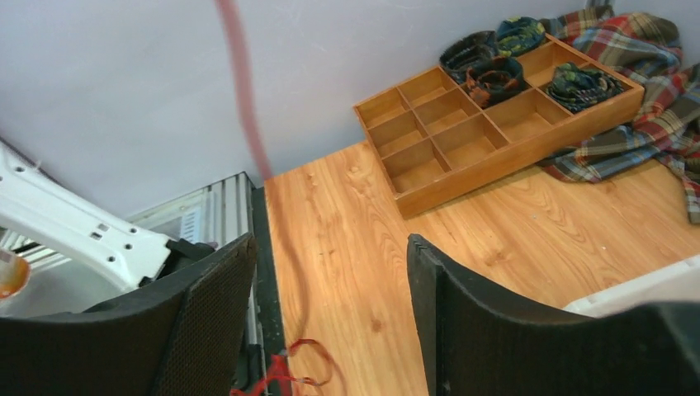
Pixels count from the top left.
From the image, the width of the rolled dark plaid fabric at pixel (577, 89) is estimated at 2.8 inches.
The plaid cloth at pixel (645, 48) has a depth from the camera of 20.0 inches.
